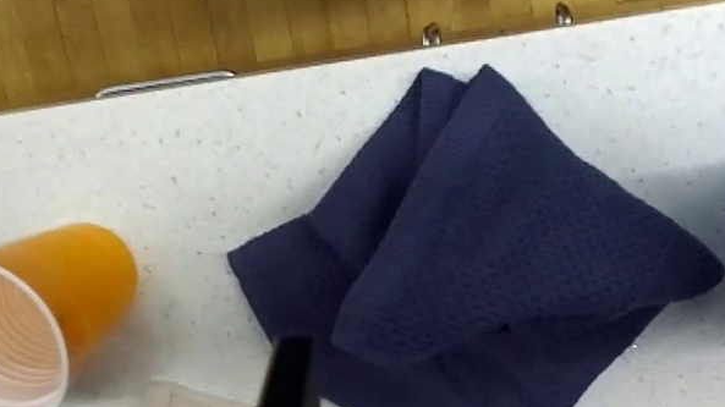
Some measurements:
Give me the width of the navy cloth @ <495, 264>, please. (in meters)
around 0.183 m
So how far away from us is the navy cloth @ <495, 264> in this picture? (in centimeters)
around 41.8 cm
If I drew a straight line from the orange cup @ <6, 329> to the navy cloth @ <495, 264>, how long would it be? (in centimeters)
around 25.5 cm
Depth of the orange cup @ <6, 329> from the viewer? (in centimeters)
around 46.6 cm
